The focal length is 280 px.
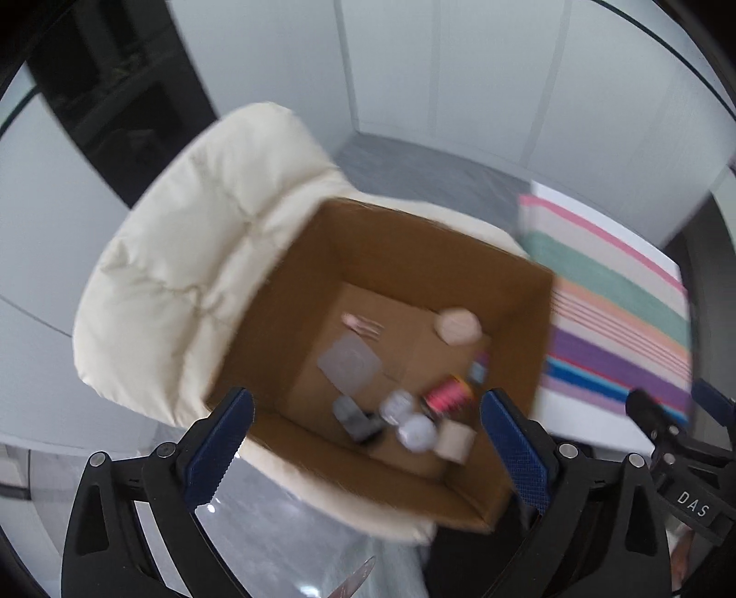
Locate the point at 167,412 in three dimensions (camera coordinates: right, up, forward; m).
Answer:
(-0.265, -0.135, 0.291)

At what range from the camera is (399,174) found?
3.890 feet

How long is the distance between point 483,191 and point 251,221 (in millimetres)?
1073

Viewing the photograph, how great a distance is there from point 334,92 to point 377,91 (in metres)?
0.214

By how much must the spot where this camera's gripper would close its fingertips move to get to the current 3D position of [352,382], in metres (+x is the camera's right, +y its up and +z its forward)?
(-0.020, -0.072, 0.284)

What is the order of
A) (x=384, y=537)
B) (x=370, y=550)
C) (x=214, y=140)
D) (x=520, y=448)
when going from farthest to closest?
(x=370, y=550), (x=214, y=140), (x=384, y=537), (x=520, y=448)

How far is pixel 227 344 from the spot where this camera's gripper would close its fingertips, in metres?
0.188

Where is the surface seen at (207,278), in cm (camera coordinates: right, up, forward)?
(-23.4, 4.9, 36.8)

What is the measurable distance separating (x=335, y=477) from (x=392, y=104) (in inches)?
57.38

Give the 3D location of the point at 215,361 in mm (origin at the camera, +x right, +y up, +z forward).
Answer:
(-218, -72, 363)

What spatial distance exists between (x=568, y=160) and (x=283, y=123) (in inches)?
47.53

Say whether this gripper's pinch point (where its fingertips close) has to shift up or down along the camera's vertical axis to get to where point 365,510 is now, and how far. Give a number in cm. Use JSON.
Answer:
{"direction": "down", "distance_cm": 20.1}

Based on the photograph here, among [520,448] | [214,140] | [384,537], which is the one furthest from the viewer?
[214,140]

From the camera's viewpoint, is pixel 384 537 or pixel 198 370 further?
pixel 198 370

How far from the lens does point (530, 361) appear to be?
0.260m

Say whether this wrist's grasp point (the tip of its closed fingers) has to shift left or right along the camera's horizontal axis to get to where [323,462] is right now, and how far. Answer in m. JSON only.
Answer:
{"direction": "left", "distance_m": 0.043}

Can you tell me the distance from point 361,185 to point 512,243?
92.9 cm

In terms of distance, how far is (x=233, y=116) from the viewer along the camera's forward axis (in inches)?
12.66

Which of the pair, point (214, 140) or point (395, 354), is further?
point (395, 354)

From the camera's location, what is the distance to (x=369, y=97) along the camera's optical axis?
3.647 feet

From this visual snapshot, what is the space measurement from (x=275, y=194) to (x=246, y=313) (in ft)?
0.756

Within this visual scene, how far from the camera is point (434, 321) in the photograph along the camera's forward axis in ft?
1.550

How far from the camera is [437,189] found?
1.134m

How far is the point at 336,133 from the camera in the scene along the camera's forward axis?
1.197 metres

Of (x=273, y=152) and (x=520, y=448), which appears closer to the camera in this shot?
(x=520, y=448)

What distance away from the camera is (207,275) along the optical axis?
1.204 ft

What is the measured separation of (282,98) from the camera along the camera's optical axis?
2.582ft
